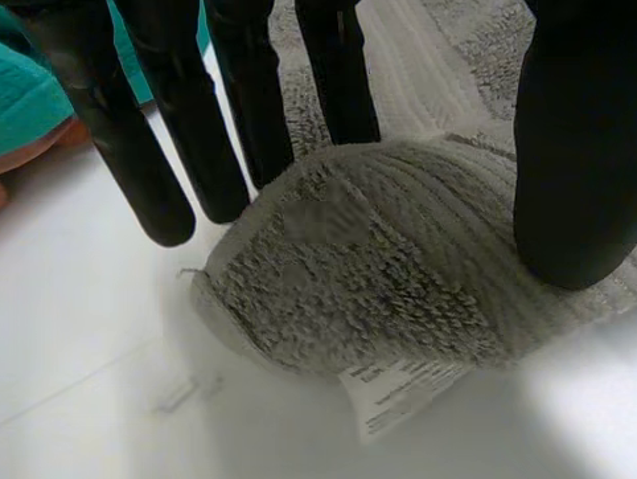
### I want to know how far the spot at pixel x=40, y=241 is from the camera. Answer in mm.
253 mm

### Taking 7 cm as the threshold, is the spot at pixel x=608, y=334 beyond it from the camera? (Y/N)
Y

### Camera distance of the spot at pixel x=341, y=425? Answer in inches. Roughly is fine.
5 in

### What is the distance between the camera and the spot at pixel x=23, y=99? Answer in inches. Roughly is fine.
9 in

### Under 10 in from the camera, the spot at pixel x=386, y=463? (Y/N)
Y

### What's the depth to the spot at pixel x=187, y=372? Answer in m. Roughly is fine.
0.17 m

